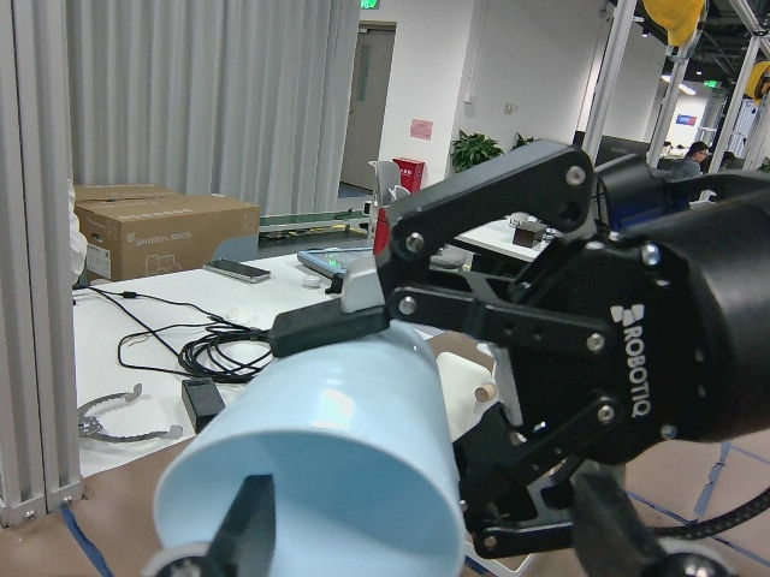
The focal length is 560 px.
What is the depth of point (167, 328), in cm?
106.5
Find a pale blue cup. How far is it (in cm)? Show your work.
Location: (343, 421)
Endpoints: (185, 449), (451, 449)
Size in pixels = 451 − 185 = 266 px
True size ≈ 6.8 cm
Distance = focal length × true size / size in pixels = 560 × 6.8 / 266 = 14.3 cm
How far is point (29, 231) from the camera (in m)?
0.41
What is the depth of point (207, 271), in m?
1.40
